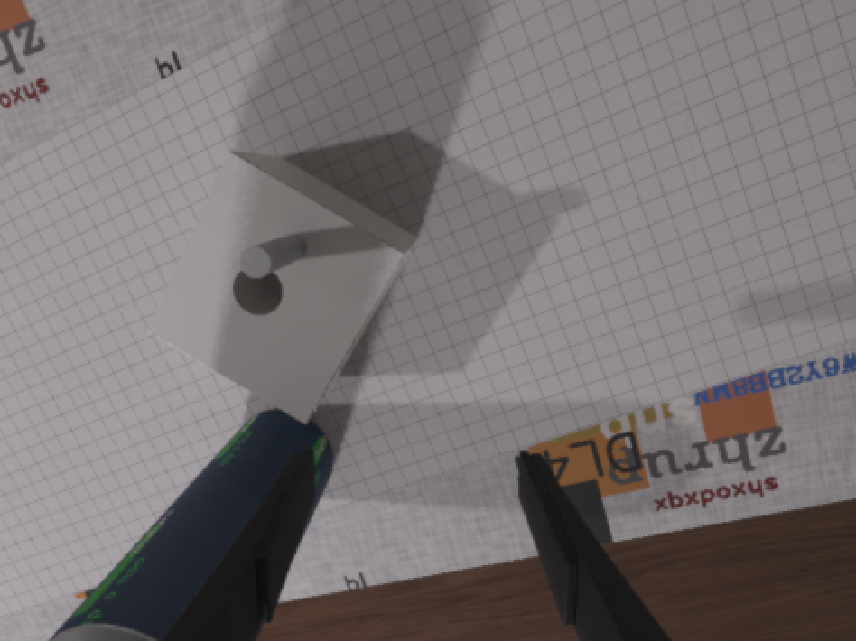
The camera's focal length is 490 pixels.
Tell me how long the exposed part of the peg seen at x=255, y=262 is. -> about 1.4 in
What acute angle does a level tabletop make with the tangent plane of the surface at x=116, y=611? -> about 90°
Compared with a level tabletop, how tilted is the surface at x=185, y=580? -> about 90°
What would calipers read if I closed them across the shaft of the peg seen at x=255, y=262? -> about 0.4 in
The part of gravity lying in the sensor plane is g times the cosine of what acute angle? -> about 73°
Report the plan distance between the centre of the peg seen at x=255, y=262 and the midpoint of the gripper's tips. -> about 2.8 in
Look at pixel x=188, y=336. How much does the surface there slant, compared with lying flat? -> about 0°
